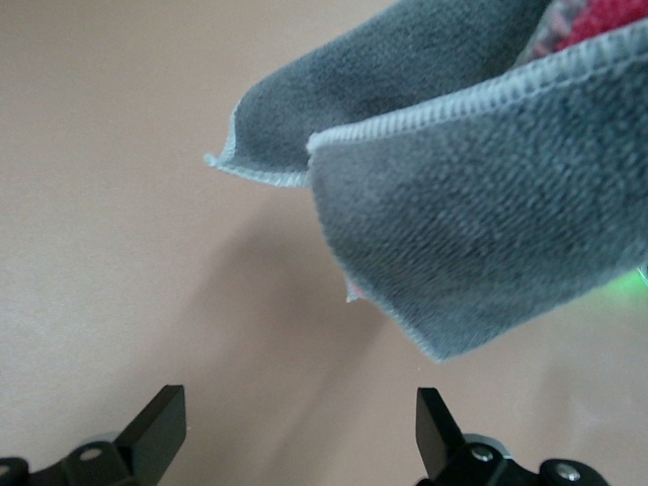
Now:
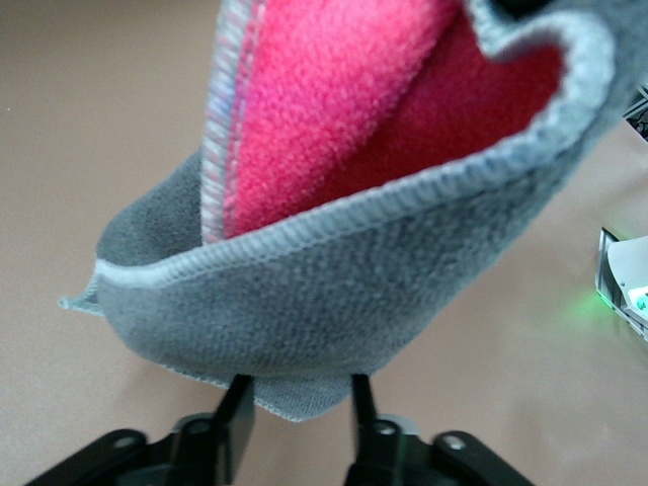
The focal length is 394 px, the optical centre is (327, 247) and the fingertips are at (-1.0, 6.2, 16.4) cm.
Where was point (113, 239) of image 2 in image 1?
[275, 93]
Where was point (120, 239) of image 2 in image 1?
[287, 93]
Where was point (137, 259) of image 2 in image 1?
[306, 116]
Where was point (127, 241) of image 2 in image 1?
[296, 95]
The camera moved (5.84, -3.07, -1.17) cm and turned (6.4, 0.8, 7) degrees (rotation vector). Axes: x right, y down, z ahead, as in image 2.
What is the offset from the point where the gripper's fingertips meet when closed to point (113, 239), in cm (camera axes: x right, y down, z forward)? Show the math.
In image 1: (275, 93)
Lens distortion: small
With the camera's turn undone = (275, 93) rotated by (-6.4, -0.8, -7) degrees = (256, 149)
Disparity in x = 256 - 113 = 143 px
Pixels from centre = 256 - 327 = -71 px
Depth = (focal length × move right - pixels from centre × move ahead) / disparity = (394 × 5.84 - (-71) × (-1.17)) / 143 = (2300.96 - 83.07) / 143 = 2217.89 / 143 = 15.5 cm
Right of the camera = (x - centre x) × depth / focal length = (113 - 327) × 15.5 / 394 = -8.4 cm
Down from the camera = (y - centre y) × depth / focal length = (239 - 247) × 15.5 / 394 = -0.3 cm
From the fingertips = (right, down, depth) - fingertips = (-8.4, -0.3, 15.5) - (-1.0, 6.2, 16.4) = (-7.4, -6.5, -0.9) cm
Between the fingers? no
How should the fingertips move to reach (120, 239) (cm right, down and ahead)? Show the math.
In image 1: (287, 93)
Lens distortion: small
With the camera's turn undone = (287, 93) rotated by (-6.4, -0.8, -7) degrees = (268, 148)
Disparity in x = 268 - 120 = 148 px
Pixels from centre = 268 - 327 = -59 px
Depth = (focal length × move right - pixels from centre × move ahead) / disparity = (394 × 5.84 - (-59) × (-1.17)) / 148 = (2300.96 - 69.03) / 148 = 2231.93 / 148 = 15.1 cm
Right of the camera = (x - centre x) × depth / focal length = (120 - 327) × 15.1 / 394 = -7.9 cm
Down from the camera = (y - centre y) × depth / focal length = (239 - 247) × 15.1 / 394 = -0.3 cm
From the fingertips = (right, down, depth) - fingertips = (-7.9, -0.3, 15.1) - (-1.0, 6.2, 16.4) = (-6.9, -6.5, -1.3) cm
Between the fingers? no
